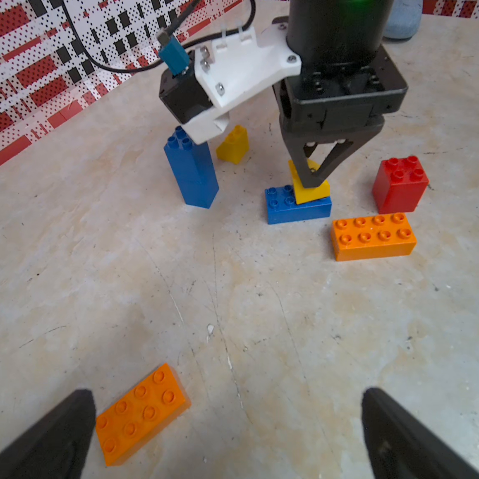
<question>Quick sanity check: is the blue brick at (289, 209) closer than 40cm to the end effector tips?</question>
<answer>yes</answer>
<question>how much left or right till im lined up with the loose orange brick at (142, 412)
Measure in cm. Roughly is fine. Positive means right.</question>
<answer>-6</answer>
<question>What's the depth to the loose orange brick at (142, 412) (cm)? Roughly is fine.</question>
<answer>20</answer>
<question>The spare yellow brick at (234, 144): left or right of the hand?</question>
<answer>right</answer>
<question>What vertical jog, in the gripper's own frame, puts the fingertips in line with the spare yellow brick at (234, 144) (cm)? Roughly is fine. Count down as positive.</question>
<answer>-4</answer>
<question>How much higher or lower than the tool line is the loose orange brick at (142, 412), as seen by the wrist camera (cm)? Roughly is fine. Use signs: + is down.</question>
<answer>10</answer>
